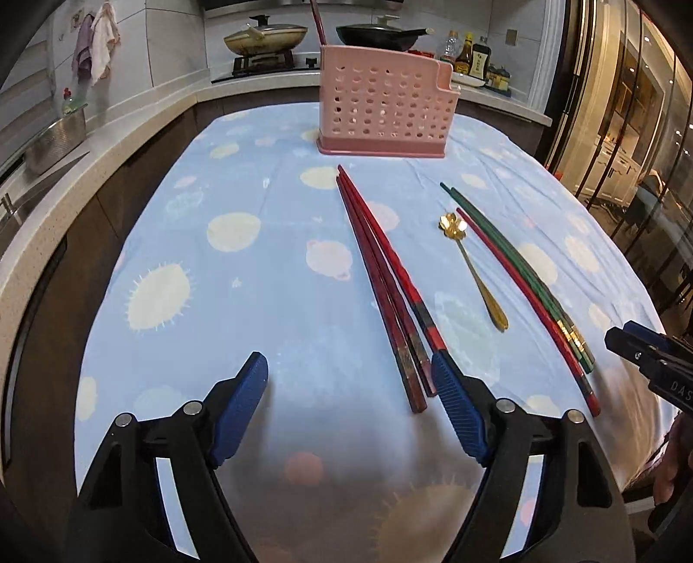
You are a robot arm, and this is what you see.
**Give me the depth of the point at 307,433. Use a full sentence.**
The distance from the camera to the point at 307,433 is 4.7 inches.

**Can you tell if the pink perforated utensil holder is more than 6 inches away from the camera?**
Yes

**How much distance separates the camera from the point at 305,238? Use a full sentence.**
The z-distance from the camera to the point at 305,238 is 8.3 inches.

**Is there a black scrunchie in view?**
No

